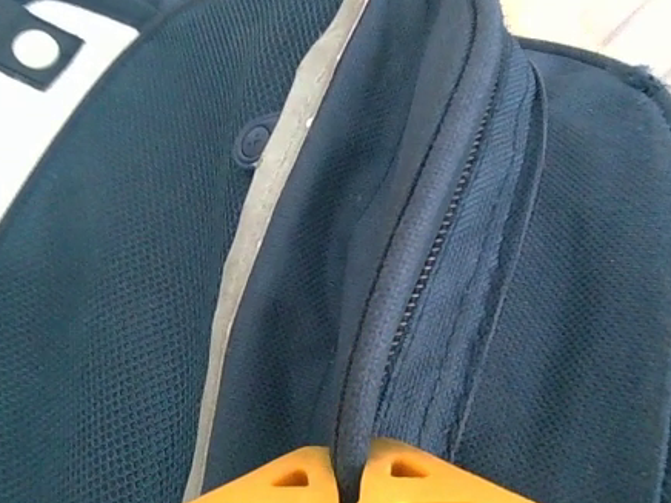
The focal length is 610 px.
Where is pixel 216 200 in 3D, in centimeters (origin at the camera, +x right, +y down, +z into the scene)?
(-3.1, -1.3, 15.9)

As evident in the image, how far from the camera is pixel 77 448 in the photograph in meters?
0.148

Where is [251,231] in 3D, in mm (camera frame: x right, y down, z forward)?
(-20, -5, 143)

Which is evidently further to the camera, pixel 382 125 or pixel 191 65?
pixel 191 65

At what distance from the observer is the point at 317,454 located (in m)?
0.085

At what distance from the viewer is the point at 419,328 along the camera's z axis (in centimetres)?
10.0

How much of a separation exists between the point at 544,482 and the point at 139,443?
0.092m

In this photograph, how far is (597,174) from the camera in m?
0.129

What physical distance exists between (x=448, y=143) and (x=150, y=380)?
0.310 feet

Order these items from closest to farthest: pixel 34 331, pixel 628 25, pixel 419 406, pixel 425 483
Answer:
pixel 425 483, pixel 419 406, pixel 34 331, pixel 628 25

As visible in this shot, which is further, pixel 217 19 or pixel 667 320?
pixel 217 19

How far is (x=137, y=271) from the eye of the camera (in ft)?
0.526

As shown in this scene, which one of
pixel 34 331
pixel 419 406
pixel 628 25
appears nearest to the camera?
pixel 419 406

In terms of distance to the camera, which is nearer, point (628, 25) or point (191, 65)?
point (191, 65)

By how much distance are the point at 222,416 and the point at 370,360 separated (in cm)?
5.7

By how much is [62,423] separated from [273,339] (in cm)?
6.4

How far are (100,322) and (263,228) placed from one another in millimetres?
55

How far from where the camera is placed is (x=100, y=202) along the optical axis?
0.177m

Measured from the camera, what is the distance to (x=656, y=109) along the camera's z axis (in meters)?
0.134

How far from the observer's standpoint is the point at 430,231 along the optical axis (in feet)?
0.318

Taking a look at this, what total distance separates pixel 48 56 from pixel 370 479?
0.751 ft

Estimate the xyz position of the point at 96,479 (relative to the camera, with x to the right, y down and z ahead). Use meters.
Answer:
(-0.057, 0.054, 0.143)

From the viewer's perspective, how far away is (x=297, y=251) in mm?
135
